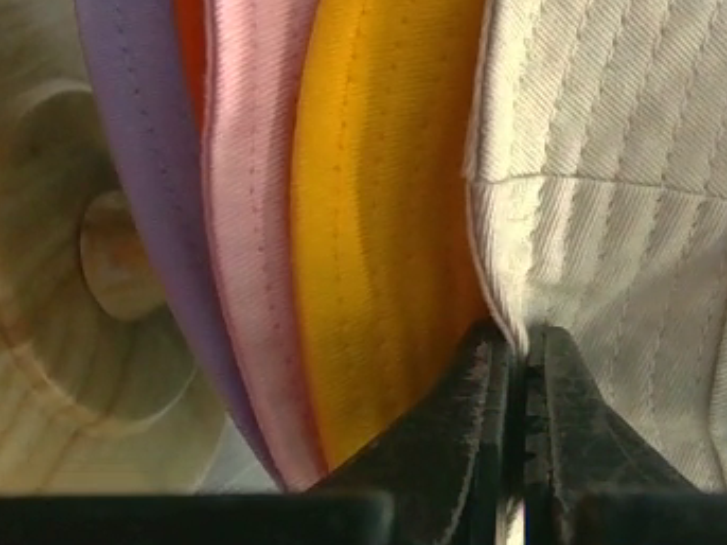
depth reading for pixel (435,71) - 0.140 m.
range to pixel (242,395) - 0.148 m.
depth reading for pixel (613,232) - 0.156 m.
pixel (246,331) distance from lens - 0.140 m.
